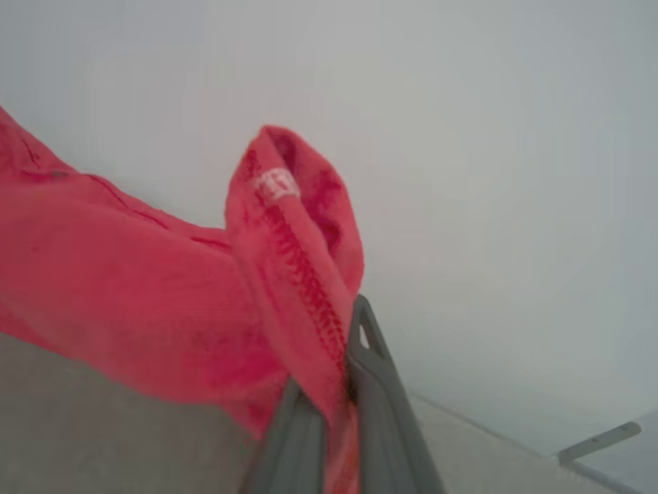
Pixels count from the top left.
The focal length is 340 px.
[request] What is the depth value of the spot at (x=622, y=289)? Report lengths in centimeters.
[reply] The camera is 30.6 cm from the spot at (x=622, y=289).
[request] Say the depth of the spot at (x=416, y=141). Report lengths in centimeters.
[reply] The camera is 27.3 cm from the spot at (x=416, y=141).
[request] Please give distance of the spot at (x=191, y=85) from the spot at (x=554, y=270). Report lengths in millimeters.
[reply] Estimated: 373 mm.
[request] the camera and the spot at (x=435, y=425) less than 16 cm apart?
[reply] Nope
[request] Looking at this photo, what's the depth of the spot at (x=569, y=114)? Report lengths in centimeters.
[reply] About 22.7 cm from the camera.
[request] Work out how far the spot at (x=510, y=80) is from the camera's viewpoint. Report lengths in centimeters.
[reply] 22.5 cm or so.
